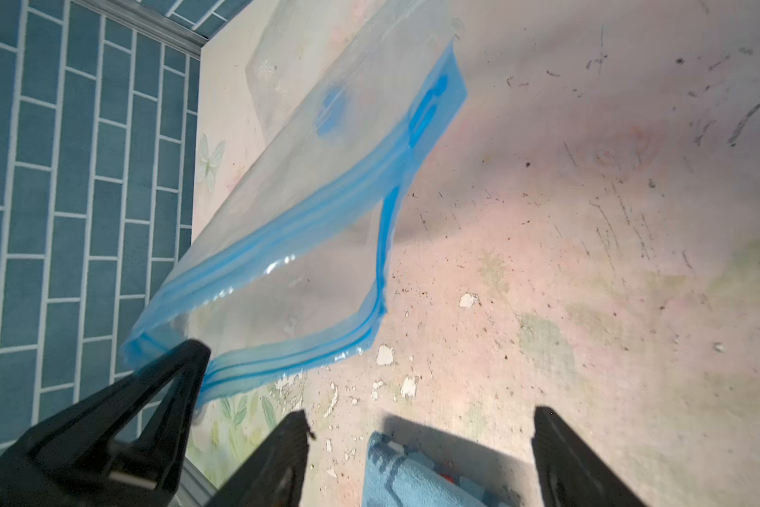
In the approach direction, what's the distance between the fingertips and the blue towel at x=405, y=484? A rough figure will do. 0.07m
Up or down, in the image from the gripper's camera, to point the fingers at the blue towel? down
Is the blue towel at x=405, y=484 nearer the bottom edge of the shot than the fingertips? yes
